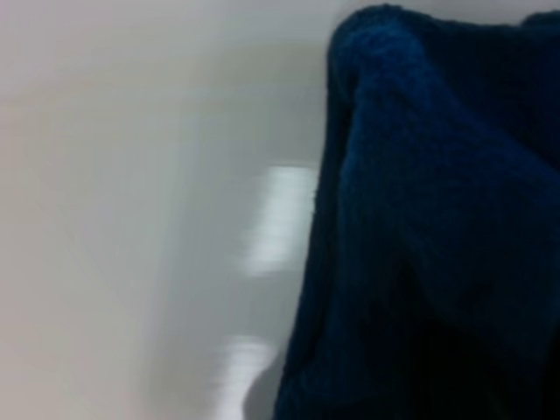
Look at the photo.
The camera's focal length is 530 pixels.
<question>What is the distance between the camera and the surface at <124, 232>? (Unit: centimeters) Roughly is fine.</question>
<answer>Depth: 12 cm.</answer>
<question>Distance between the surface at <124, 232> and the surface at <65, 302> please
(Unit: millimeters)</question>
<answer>Straight line: 22 mm.</answer>
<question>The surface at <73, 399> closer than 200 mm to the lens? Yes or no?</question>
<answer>yes</answer>
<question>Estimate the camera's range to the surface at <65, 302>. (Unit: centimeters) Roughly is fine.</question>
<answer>Somewhere near 12 cm.</answer>
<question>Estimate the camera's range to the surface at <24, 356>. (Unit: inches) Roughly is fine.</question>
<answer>Close to 5 in.</answer>
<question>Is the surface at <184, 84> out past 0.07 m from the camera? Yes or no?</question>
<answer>yes</answer>
